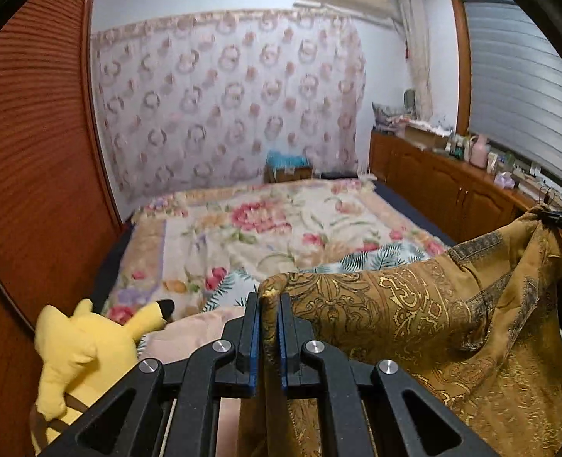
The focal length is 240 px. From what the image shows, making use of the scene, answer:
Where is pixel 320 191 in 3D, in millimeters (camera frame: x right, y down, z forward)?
(214, -201, 1277)

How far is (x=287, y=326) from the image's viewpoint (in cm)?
8.6

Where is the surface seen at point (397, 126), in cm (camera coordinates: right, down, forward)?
(98.4, -86.7, 171.3)

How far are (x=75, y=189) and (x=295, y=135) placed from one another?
1643mm

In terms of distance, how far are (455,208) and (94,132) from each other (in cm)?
201.6

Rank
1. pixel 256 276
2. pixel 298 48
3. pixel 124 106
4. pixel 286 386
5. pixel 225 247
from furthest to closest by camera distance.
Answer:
pixel 298 48
pixel 124 106
pixel 225 247
pixel 256 276
pixel 286 386

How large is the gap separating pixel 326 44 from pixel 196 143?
53.28 inches

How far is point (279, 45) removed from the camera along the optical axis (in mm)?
1467

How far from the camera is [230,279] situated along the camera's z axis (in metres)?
0.571

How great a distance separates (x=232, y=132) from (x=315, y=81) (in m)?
0.802

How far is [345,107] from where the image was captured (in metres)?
1.825

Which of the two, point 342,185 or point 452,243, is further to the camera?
point 342,185

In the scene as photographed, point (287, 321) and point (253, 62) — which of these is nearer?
point (287, 321)

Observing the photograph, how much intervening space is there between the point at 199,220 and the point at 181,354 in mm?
867

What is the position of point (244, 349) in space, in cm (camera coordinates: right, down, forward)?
(-1.2, 4.0, 7.2)

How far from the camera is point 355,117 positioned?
6.174 feet

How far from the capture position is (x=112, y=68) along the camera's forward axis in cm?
115.8

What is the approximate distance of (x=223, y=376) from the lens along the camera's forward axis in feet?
0.206

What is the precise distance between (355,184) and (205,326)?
4.341 ft

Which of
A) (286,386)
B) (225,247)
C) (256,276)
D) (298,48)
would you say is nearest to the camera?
(286,386)

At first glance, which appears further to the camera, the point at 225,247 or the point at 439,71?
the point at 439,71

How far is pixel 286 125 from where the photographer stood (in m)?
1.816

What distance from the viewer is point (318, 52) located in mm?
1550
